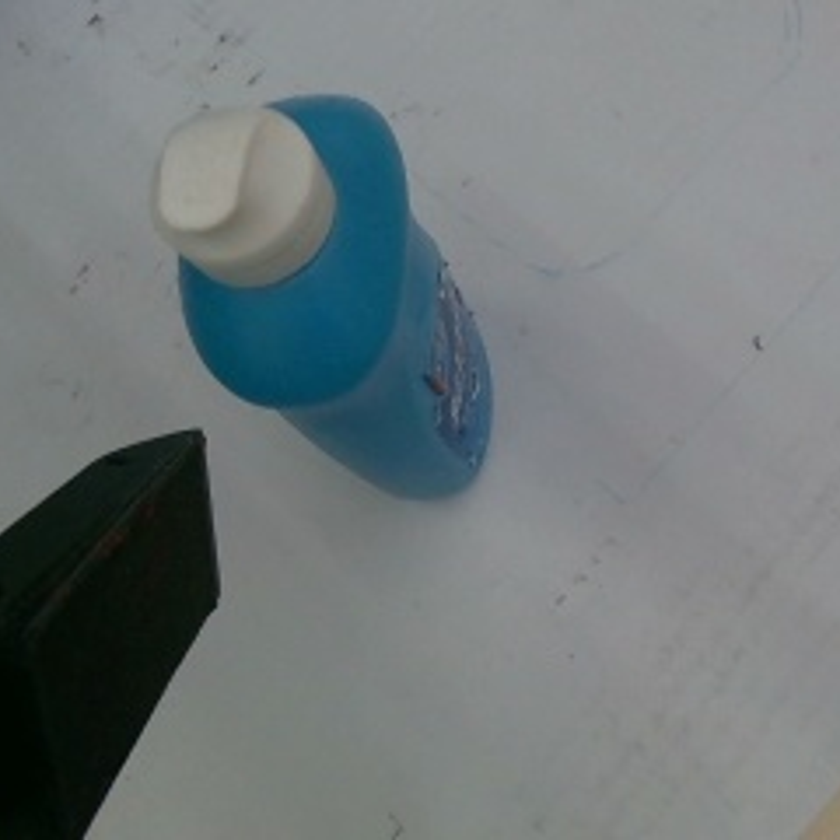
Give your best guess for how wide the white cap at pixel (x=246, y=201) is. Measure in m. Round it. about 0.03 metres
